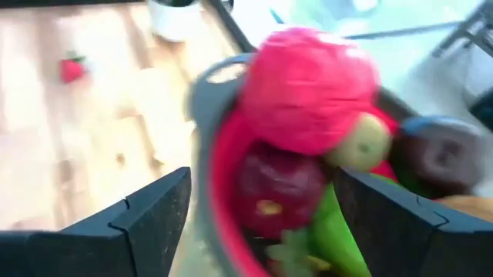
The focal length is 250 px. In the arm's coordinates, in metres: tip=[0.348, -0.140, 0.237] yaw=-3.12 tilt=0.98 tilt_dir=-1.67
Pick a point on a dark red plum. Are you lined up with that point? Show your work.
Dark red plum: pixel (278, 185)
Where the gripper would land if lowered vertically: (242, 224)
Error right in the picture ~ 0.016 m
Error up in the picture ~ 0.016 m
Picture right, in the arm's axes = (cos(yaw), sin(yaw)) = (cos(-3.12), sin(-3.12)) = (-1.000, -0.022)
Picture up, in the arm's axes = (-sin(yaw), cos(yaw)) = (0.022, -1.000)
Move = error right * picture right + error up * picture up = 0.016 * (-1.000, -0.022) + 0.016 * (0.022, -1.000) = (-0.016, -0.016) m
Goal = tip + move = (0.348, -0.140) + (-0.016, -0.016) = (0.332, -0.156) m
Length of the move = sqrt((-0.016)**2 + (-0.016)**2) = 0.023 m
Lined up (within 0.02 m)? 0.023 >= 0.02, so no
